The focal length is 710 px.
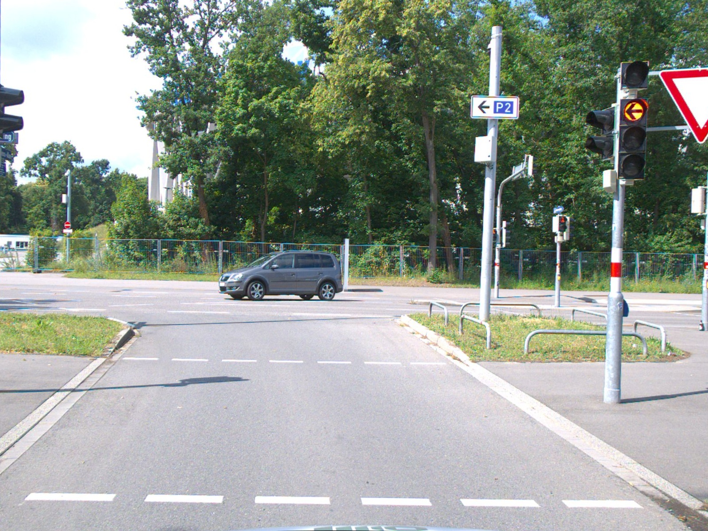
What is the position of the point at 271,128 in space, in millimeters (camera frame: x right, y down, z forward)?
(-4758, -7506, 40776)

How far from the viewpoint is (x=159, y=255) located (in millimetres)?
42317

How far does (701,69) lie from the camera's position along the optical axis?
743 cm

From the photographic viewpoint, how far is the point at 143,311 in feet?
56.5

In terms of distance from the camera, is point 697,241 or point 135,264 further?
point 697,241

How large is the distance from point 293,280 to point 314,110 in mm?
20373

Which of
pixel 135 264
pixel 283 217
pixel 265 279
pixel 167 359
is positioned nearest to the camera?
pixel 167 359

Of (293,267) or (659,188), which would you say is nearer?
(293,267)

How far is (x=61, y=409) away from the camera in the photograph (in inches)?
271

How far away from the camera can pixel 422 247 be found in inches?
1735

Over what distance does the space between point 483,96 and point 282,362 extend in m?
7.98

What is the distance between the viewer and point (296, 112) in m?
41.7

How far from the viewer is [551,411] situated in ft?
24.1

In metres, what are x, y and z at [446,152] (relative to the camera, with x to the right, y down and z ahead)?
(6.07, -7.06, 47.16)

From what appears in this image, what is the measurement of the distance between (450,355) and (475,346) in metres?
0.52

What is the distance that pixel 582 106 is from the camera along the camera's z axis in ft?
149

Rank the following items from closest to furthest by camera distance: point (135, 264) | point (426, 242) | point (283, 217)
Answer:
point (135, 264), point (426, 242), point (283, 217)

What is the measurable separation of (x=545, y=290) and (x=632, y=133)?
3128 cm

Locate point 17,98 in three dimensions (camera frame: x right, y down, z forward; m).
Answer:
(-3.54, -1.68, 7.40)

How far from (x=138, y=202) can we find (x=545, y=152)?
87.0ft

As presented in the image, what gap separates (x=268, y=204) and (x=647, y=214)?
26.2m

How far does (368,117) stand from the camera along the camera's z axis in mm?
42565

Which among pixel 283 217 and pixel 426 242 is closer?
pixel 426 242
